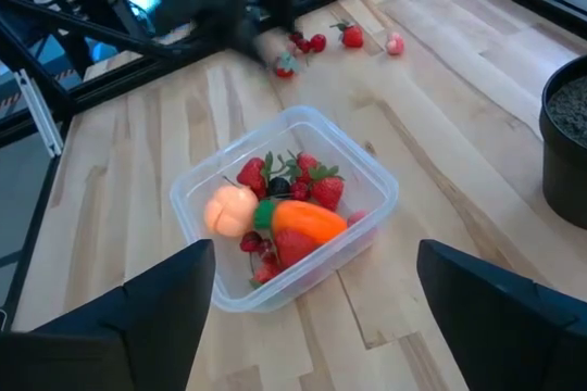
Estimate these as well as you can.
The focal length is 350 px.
How much distance separates the camera from the orange carrot at pixel (306, 221) (centimeters)? Round it.
32 centimeters.
From the tips of the fingers, how far is it to the round peach fruit at pixel (228, 209) (centimeters)? Round it.
24 centimeters.
Follow the gripper's pointing line: does it get within 3.3 centimeters of the orange carrot at pixel (306, 221)? Answer yes or no.
No.
